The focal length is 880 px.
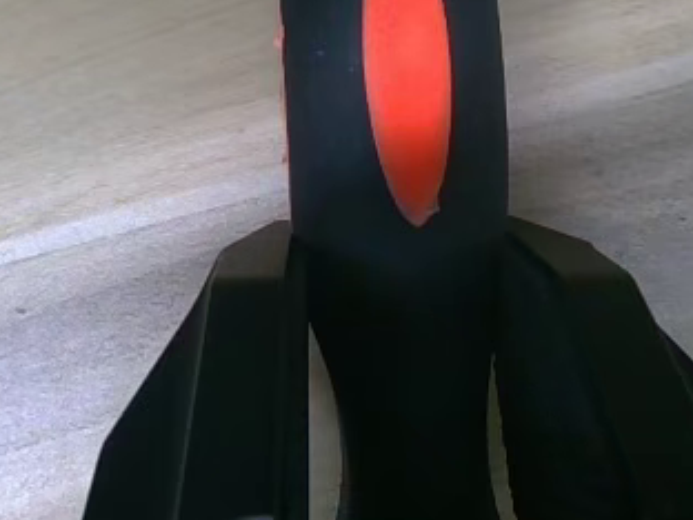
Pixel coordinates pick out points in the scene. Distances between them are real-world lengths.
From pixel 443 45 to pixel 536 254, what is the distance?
0.02 m

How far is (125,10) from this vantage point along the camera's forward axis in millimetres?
123

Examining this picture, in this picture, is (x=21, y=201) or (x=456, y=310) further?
(x=21, y=201)

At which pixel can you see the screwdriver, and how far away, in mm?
(394,74), 87 mm

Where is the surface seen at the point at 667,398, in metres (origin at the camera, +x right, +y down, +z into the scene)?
(0.025, 0.011, 0.069)

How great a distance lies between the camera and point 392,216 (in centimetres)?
8.7

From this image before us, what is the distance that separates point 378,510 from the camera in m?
0.09

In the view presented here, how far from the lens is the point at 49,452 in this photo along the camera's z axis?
0.12 m

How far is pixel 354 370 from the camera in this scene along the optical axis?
3.60 inches

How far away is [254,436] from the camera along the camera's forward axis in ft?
0.22

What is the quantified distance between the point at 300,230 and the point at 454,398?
23 mm

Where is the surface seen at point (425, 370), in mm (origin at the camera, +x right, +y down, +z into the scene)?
(8, 11, 90)

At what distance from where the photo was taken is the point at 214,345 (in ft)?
0.24

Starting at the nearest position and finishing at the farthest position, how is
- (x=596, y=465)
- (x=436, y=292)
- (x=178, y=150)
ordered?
(x=596, y=465), (x=436, y=292), (x=178, y=150)

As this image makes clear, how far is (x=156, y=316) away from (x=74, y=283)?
1.3cm

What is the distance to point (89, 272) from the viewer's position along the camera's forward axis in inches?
4.79

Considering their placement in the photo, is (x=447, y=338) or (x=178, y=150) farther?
(x=178, y=150)

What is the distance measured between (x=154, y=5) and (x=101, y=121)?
0.02m
